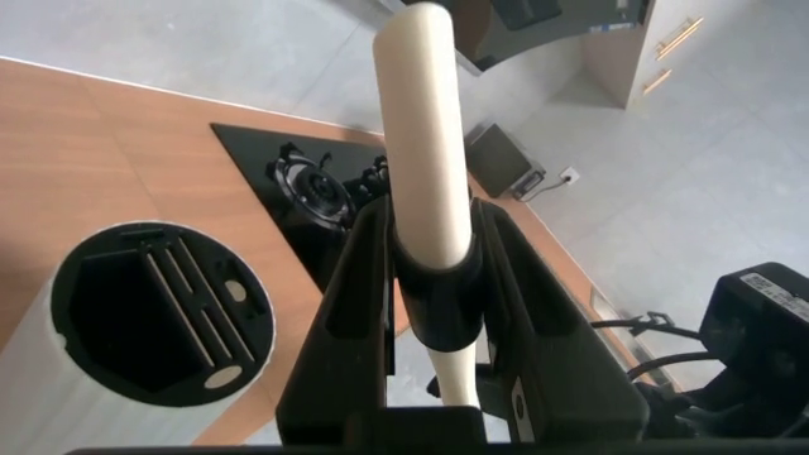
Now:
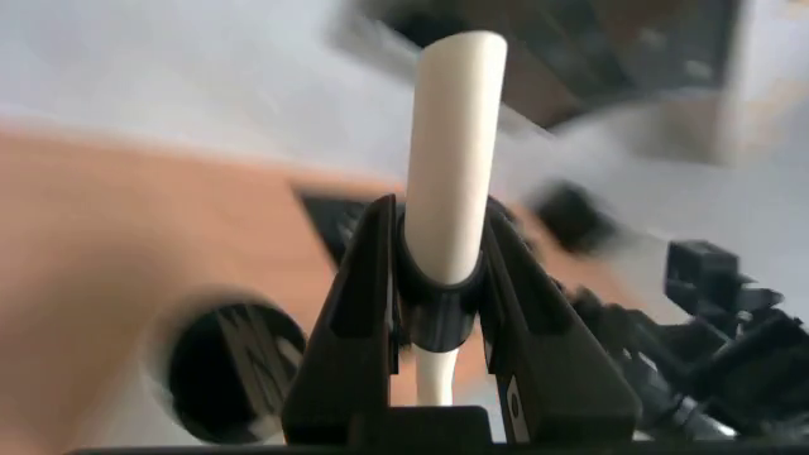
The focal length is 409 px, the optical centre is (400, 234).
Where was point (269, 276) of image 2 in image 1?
[192, 218]
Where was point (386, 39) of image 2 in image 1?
out of view
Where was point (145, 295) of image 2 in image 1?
[30, 242]
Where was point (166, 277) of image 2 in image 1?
[57, 220]
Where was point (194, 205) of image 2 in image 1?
[84, 135]
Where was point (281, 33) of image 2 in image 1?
out of view
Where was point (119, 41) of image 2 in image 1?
out of view
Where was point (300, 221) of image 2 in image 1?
[221, 158]
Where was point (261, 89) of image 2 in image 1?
out of view
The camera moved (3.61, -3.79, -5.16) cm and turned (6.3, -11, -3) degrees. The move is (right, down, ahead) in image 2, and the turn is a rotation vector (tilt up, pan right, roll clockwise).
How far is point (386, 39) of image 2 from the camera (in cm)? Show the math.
Match in image 1: out of view, so can't triangulate
Depth by eye ≈ 64.6 cm
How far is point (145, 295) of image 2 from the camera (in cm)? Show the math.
Match in image 1: (30, 242)
Lens distortion: small
Corrected for the turn = (30, 242) rotated by (-6.3, 11, 3) degrees = (150, 268)
Disparity in y = 268 - 295 = -27 px
Pixels from centre = 268 - 234 = 34 px
Depth = (focal length × move down - pixels from centre × move ahead) / disparity = (409 × (-3.79) - 34 × (-5.16)) / (-27) = (-1550.11 - (-175.44)) / (-27) = -1374.67 / (-27) = 50.9 cm
